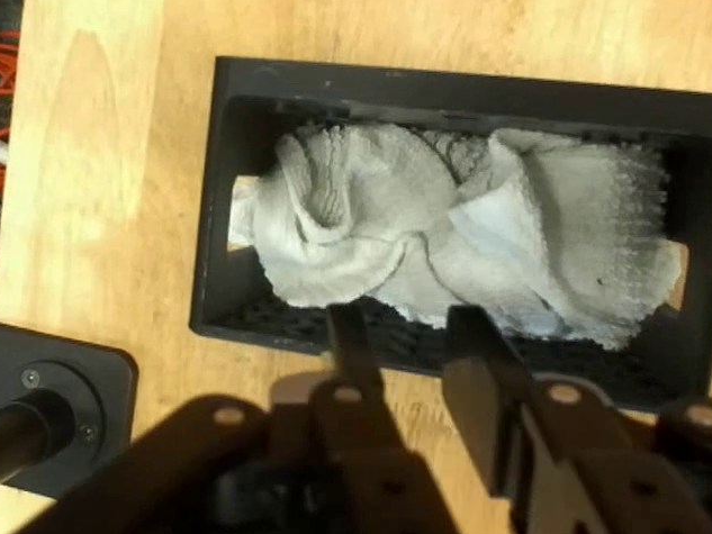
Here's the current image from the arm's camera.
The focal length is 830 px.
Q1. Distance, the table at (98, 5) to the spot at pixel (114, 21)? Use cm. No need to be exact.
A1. 1 centimeter

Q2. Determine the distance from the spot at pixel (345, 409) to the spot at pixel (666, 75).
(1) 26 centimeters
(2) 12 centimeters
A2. 1

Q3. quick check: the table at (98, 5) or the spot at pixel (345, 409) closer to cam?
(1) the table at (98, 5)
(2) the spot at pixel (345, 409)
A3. 2

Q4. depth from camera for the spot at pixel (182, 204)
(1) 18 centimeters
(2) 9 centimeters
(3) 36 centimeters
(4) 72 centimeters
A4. 3

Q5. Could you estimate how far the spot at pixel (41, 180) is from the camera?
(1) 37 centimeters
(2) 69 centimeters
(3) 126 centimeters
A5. 1

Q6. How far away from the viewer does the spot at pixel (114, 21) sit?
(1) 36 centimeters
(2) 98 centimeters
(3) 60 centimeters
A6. 1

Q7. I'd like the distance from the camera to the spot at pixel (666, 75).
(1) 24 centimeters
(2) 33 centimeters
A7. 2

